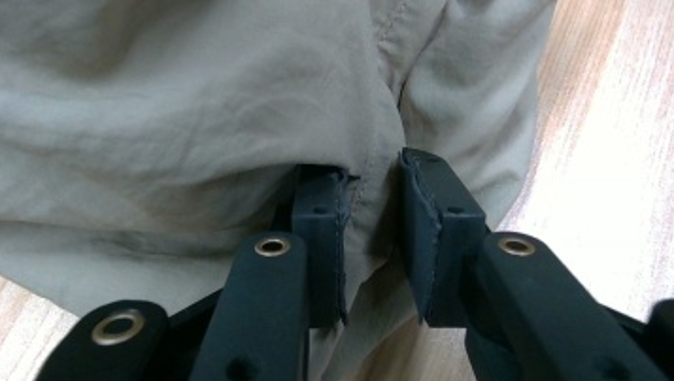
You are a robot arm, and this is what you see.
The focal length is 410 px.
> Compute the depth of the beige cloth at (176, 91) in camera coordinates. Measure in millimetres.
81 millimetres
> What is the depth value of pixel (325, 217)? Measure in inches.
3.1 inches
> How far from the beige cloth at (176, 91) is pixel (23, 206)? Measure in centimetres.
4.5 centimetres
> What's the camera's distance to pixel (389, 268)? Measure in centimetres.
9.8 centimetres
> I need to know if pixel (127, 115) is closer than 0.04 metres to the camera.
no
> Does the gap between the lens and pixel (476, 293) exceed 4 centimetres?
yes
